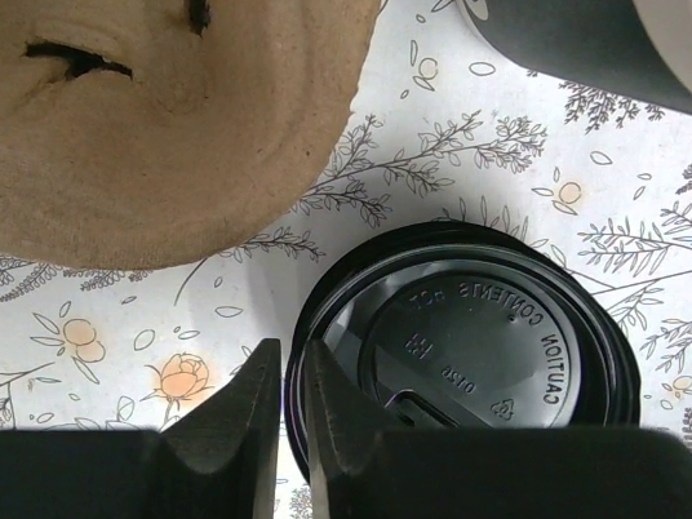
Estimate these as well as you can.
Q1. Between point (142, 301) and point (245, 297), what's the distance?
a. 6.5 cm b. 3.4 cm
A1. b. 3.4 cm

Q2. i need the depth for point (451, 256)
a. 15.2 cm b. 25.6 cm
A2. a. 15.2 cm

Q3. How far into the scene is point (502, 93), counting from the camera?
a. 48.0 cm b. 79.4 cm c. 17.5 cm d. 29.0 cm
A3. c. 17.5 cm

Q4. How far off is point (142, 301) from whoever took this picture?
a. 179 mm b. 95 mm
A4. a. 179 mm

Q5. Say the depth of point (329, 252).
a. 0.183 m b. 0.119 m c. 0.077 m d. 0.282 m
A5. a. 0.183 m

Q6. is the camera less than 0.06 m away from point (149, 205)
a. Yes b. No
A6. b. No

